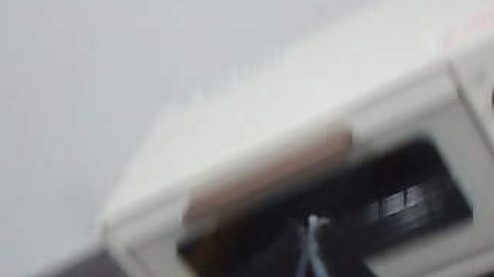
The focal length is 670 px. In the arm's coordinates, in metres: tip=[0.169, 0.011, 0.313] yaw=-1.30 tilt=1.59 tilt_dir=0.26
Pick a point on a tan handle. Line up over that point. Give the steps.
Tan handle: at (275, 171)
Going straight down, the gripper lands: below the picture
Offset right in the picture: about -0.082 m
Offset up in the picture: about 0.304 m
Picture right, in the arm's axes = (cos(yaw), sin(yaw)) = (cos(-1.30), sin(-1.30)) = (0.267, -0.964)
Picture up, in the arm's axes = (-sin(yaw), cos(yaw)) = (0.964, 0.267)
Move = offset right * picture right + offset up * picture up = -0.082 * (0.267, -0.964) + 0.304 * (0.964, 0.267) = (0.271, 0.160) m
New position = tip + move = (0.169, 0.011) + (0.271, 0.160) = (0.440, 0.171) m
Length of the move = sqrt(0.271^2 + 0.160^2) = 0.315 m
Already lined up (within 0.02 m)? 0.315 >= 0.02, so no
